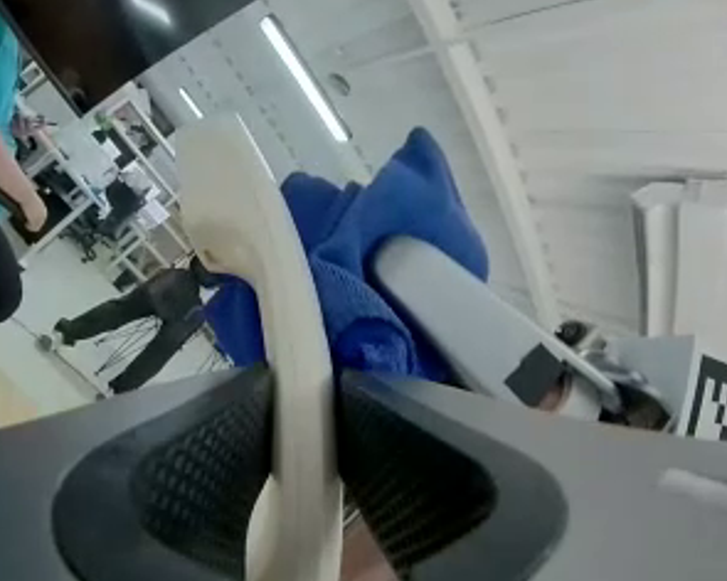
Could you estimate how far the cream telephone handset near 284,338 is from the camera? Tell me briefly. The cream telephone handset near 284,338 sits about 0.11 m away.
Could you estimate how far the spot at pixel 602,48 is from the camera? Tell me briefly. The spot at pixel 602,48 sits about 1.45 m away.
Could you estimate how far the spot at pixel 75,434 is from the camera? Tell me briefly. The spot at pixel 75,434 sits about 0.06 m away.
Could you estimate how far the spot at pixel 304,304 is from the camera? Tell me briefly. The spot at pixel 304,304 sits about 0.11 m away.
